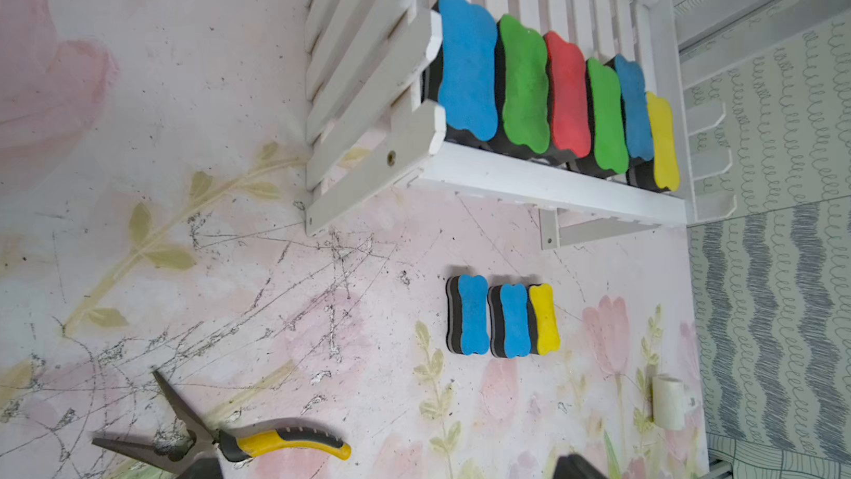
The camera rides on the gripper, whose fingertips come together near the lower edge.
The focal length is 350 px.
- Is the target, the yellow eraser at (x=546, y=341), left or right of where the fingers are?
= right
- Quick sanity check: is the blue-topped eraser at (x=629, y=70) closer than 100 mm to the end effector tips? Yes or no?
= no
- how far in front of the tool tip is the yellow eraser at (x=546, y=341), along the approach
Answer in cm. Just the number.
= 24.6
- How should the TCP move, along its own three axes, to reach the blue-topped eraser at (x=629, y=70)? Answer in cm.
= 17.6 right, then 9.9 up, then 22.9 forward
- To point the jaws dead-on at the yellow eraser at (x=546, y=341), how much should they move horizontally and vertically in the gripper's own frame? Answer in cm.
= 17.1 right, then 14.0 down
